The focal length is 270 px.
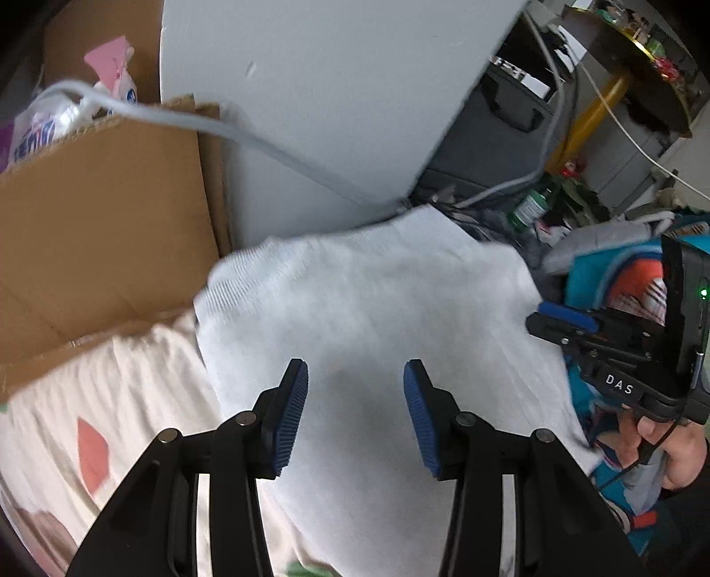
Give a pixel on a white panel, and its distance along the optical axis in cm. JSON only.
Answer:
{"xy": [310, 89], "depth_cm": 13.6}

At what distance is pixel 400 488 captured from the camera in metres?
0.146

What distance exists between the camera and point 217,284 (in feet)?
0.563

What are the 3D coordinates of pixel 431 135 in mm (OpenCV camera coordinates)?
(73, -156, 221)

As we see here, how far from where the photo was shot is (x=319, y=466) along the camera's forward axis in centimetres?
14.3

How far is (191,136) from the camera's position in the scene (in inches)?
4.50

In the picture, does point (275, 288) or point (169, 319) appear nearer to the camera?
point (275, 288)

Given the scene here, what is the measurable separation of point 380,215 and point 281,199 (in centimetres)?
12.1

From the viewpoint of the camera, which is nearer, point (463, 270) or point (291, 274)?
point (291, 274)

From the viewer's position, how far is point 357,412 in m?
0.158

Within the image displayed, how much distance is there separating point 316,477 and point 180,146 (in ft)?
0.698

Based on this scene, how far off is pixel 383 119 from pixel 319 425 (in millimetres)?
225

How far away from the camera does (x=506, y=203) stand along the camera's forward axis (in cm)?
53.5

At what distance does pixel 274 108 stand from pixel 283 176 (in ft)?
0.198

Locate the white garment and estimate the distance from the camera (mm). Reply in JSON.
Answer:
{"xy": [377, 320], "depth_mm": 189}

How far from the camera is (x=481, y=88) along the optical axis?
1.131ft

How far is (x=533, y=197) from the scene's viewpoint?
1.653ft

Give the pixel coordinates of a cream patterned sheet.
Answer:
[89, 421]

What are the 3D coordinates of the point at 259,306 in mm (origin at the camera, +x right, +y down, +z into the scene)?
(-61, 5, 168)

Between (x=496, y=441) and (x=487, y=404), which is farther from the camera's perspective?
(x=487, y=404)
